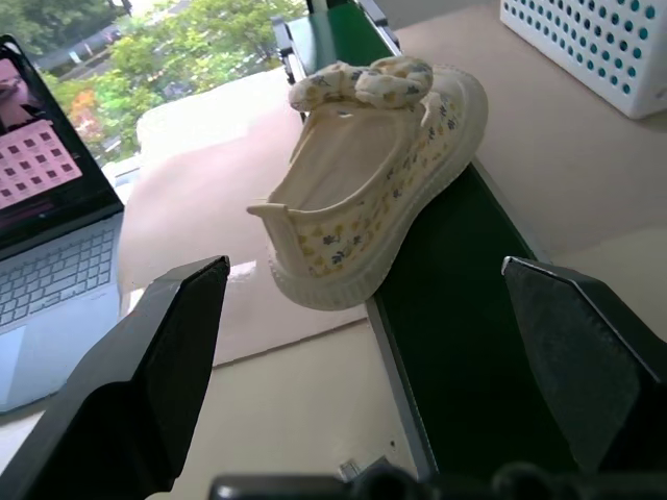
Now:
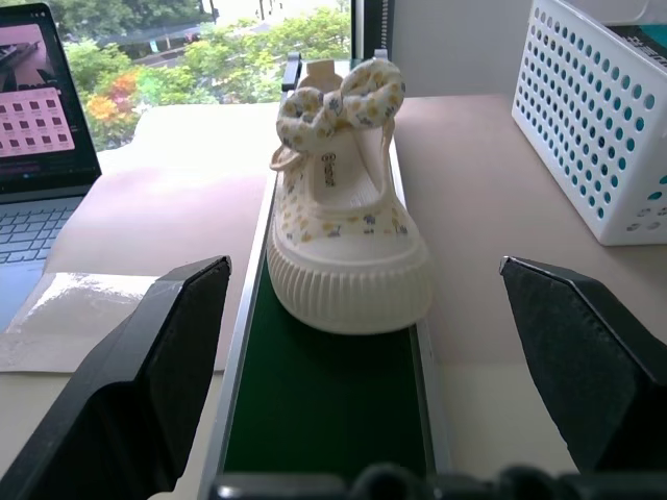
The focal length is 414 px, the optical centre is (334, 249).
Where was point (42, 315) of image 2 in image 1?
hidden
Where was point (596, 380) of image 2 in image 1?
on the gripper
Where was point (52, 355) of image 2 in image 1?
hidden
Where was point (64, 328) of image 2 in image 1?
hidden
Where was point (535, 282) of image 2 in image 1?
on the gripper
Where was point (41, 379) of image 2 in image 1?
hidden
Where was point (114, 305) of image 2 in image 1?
hidden
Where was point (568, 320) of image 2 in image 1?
on the gripper
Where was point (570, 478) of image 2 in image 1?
on the gripper
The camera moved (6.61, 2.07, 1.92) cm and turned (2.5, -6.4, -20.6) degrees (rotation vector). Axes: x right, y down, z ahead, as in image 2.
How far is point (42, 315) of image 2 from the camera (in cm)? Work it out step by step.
Match in image 1: hidden, so can't triangulate
Depth ≈ 27.4 cm
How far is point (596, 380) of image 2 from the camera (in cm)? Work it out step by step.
Match in image 1: it moves with the camera, so can't triangulate
Depth ≈ 6.7 cm
